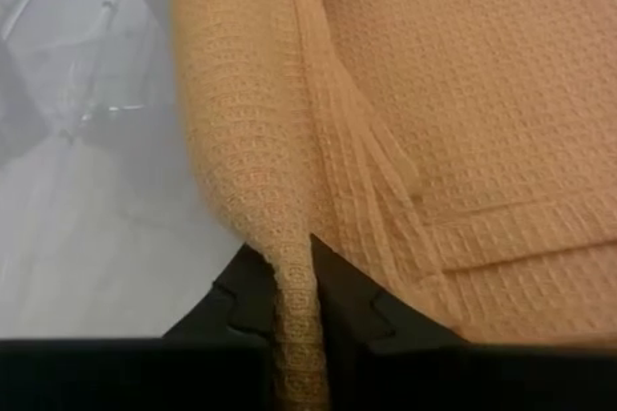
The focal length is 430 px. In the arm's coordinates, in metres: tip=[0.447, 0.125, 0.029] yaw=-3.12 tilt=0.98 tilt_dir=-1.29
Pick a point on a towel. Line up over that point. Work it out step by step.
Towel: pixel (290, 246)
Where the gripper would land: (290, 248)
Gap right in the picture ≈ 0.005 m
Gap up in the picture ≈ -0.008 m
Picture right, in the arm's axes = (cos(yaw), sin(yaw)) = (cos(-3.12), sin(-3.12)) = (-1.000, -0.022)
Picture up, in the arm's axes = (-sin(yaw), cos(yaw)) = (0.022, -1.000)
Move = gap right × picture right + gap up × picture up = 0.005 × (-1.000, -0.022) + (-0.008) × (0.022, -1.000) = (-0.005, 0.008) m
New position = tip + move = (0.447, 0.125) + (-0.005, 0.008) = (0.442, 0.133) m
Length of the move = √((-0.005)² + 0.008²) = 0.009 m
Already lined up (within 0.02 m)? 0.009 < 0.02, so yes
